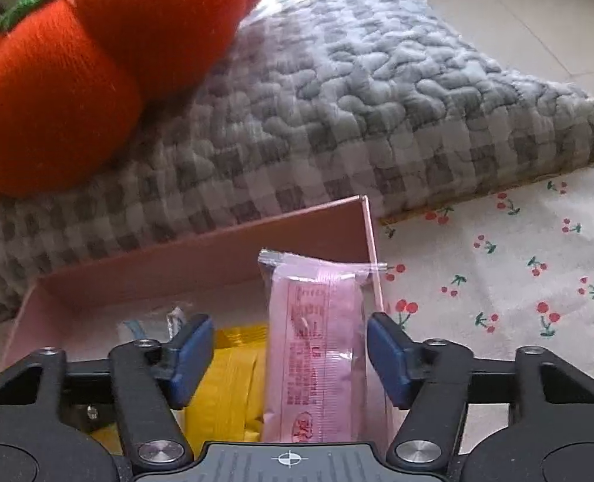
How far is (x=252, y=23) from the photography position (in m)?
0.385

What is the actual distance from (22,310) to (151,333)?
11.9cm

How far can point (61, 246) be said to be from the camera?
1.017 ft

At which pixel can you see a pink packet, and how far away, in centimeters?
[319,341], 14.0 centimeters

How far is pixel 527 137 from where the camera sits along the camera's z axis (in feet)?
0.784

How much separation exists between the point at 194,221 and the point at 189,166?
0.036 metres

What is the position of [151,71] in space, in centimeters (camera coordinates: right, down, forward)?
(-9.3, -10.8, 25.5)

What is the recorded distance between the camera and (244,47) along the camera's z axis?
13.48 inches

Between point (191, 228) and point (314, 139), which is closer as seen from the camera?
point (314, 139)

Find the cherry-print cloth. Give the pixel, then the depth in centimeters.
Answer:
(584, 283), 19.4 centimeters

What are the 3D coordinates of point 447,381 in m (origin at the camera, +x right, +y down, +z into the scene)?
(0.030, 0.028, 0.080)

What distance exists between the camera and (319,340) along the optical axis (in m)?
0.141

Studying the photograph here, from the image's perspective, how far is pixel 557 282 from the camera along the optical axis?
0.201m

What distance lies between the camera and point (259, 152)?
0.269 meters

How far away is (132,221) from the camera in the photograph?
0.962ft

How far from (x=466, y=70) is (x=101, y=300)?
29.8 centimetres

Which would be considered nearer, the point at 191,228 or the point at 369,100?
the point at 369,100

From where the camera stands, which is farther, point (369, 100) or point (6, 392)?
point (369, 100)

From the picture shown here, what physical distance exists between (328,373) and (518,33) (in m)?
1.143
